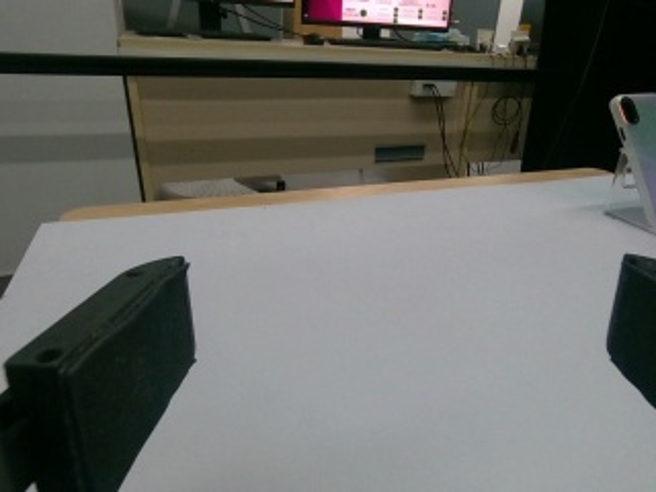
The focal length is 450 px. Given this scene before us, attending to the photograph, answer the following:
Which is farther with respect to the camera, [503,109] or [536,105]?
[503,109]

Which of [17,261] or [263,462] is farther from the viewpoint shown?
[17,261]

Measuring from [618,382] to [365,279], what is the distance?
0.17m

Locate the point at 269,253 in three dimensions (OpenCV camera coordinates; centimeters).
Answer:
(-4.8, 0.6, 37.3)

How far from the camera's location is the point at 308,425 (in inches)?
8.26

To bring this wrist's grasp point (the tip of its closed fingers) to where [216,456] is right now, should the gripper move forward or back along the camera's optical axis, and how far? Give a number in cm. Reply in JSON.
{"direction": "forward", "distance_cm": 8.1}

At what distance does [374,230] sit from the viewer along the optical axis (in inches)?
16.58

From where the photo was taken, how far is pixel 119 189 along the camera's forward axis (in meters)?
1.41

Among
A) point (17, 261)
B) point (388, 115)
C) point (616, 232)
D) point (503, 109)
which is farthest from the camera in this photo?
point (503, 109)

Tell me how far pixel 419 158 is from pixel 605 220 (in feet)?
4.29

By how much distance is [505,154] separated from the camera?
185.0cm

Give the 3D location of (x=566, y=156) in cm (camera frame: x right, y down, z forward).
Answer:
(79.8, -29.8, 144.1)

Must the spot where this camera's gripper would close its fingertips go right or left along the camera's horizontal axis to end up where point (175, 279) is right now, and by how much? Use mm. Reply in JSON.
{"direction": "left", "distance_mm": 45}

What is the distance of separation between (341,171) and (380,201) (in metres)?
1.18

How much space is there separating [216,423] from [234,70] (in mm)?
1018

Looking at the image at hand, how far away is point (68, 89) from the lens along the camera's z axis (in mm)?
1245

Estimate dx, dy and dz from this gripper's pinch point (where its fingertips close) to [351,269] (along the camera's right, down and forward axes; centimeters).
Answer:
(0.3, 1.1, 23.7)

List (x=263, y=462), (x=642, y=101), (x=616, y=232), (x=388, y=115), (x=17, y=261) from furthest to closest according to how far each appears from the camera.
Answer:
(x=388, y=115) > (x=17, y=261) > (x=642, y=101) > (x=616, y=232) > (x=263, y=462)

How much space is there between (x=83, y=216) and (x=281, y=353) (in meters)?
0.34

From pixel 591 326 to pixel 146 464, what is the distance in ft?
0.89

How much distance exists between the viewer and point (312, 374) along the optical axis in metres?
0.24

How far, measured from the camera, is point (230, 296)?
0.31m

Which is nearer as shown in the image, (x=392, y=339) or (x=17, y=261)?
(x=392, y=339)

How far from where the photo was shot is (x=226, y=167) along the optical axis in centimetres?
150.9

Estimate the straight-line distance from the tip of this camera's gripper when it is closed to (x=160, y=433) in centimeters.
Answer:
15.0

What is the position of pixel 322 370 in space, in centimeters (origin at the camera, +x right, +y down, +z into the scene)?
(-0.3, 6.8, 24.5)

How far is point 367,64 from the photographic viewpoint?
1173mm
